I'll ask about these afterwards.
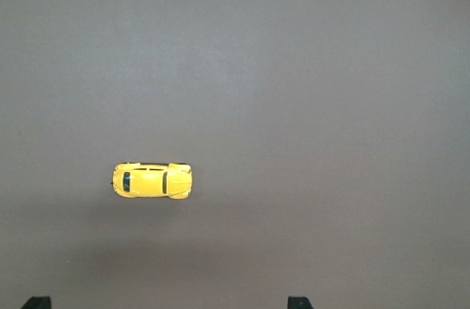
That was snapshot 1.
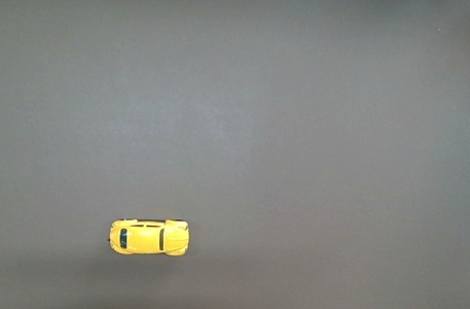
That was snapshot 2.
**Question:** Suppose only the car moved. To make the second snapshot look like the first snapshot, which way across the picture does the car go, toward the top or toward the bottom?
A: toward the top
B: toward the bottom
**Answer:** A

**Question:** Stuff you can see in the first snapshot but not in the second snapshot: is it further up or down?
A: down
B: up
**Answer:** A

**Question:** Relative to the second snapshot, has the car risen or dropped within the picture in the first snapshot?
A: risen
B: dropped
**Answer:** A

